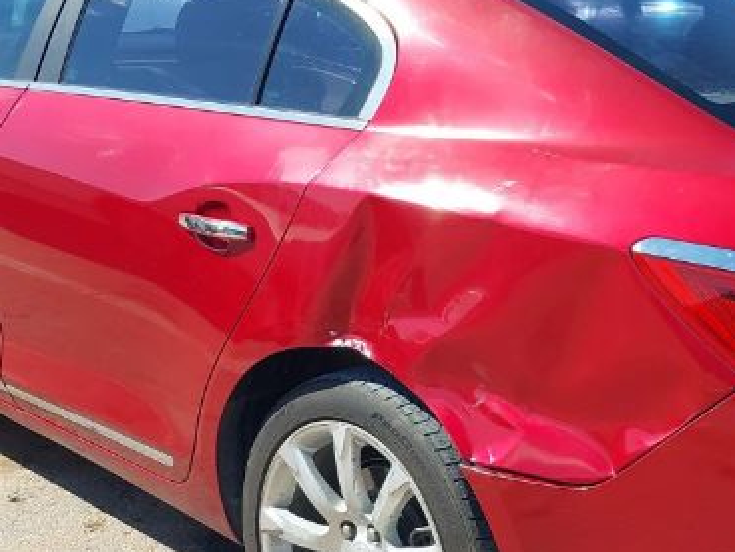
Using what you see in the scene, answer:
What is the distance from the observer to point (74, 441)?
3.43m

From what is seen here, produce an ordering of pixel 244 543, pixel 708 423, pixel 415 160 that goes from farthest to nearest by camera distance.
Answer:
1. pixel 244 543
2. pixel 415 160
3. pixel 708 423

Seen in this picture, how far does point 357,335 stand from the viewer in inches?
99.6

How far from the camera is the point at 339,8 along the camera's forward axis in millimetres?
2823

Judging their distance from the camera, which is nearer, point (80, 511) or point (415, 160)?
point (415, 160)

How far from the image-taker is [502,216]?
2303mm

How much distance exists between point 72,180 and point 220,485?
80 cm

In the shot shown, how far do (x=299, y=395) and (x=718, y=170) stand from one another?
978 mm

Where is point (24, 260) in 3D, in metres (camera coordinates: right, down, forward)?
(-0.83, -0.04, 3.40)

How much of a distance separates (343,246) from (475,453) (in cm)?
49

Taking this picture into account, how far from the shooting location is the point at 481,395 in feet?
7.64

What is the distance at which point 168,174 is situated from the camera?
296 centimetres

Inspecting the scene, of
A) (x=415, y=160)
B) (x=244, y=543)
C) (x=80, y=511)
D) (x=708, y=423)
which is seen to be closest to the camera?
(x=708, y=423)

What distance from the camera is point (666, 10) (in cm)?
280

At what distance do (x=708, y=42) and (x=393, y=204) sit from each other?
2.51ft

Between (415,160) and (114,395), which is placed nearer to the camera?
(415,160)

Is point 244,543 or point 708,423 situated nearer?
point 708,423

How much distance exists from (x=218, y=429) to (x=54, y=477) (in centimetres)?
133

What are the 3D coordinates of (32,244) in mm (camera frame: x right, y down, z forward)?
(-805, -75, 3352)

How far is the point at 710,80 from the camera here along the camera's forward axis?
2.51 meters

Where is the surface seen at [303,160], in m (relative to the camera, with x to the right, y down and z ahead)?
(-0.12, -0.23, 2.69)

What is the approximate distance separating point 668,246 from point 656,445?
317mm

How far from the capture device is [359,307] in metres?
2.53
